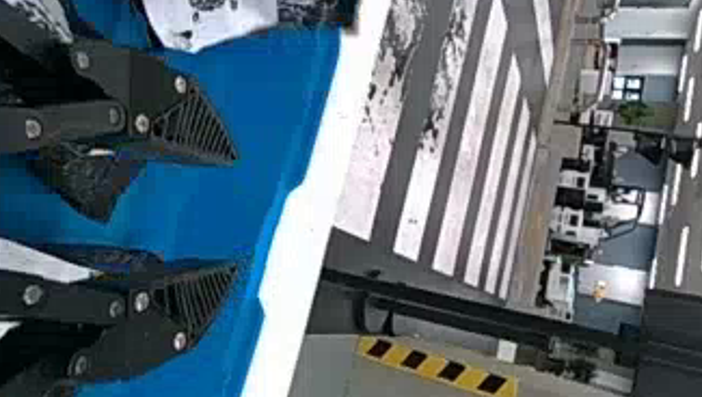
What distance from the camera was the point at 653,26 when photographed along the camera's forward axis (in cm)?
907.1

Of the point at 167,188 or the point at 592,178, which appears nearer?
the point at 167,188

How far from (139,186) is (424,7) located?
240.4 centimetres

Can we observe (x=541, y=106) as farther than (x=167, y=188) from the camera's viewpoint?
Yes

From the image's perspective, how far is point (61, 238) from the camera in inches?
10.49

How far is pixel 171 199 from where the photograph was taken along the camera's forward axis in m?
0.320

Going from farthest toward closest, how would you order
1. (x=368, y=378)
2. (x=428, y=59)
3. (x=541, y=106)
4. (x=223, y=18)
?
(x=541, y=106) > (x=428, y=59) > (x=368, y=378) > (x=223, y=18)

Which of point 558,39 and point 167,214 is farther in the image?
point 558,39

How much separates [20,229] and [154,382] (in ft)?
0.358

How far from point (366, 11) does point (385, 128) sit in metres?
1.771

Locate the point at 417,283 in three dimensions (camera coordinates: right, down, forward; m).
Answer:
(0.441, 0.557, 3.027)

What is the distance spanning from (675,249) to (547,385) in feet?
27.407

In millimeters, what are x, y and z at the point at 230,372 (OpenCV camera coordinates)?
(-74, 107, 293)

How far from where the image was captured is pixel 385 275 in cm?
254.3

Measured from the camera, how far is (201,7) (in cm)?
23.2

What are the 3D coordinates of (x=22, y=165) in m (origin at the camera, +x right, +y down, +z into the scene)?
(-0.162, -0.016, 0.245)

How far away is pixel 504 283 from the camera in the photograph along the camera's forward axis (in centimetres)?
569.0

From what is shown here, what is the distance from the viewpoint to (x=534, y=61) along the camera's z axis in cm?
496.6

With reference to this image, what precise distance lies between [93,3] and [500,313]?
4.459ft

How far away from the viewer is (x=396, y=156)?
2420 mm

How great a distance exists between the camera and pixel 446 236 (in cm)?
326.0

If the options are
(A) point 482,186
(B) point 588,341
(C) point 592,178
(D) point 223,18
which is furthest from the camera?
(C) point 592,178

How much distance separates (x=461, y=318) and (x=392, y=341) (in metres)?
0.406
